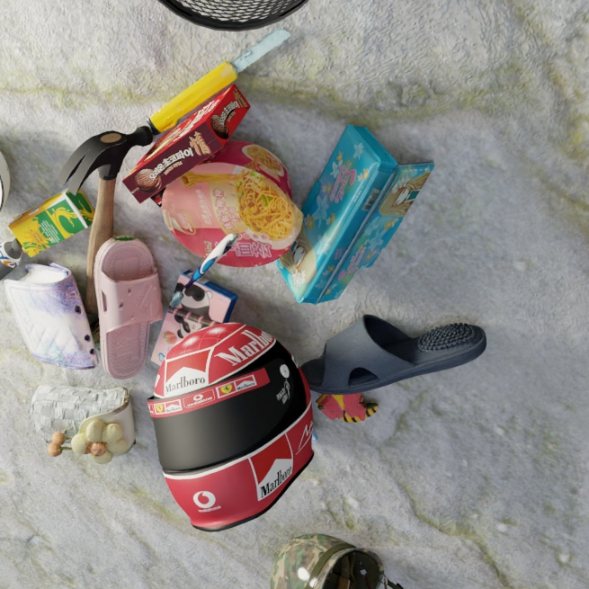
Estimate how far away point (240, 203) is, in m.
1.04
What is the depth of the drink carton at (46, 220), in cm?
121.1
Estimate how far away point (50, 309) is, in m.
1.23
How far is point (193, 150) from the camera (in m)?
1.01
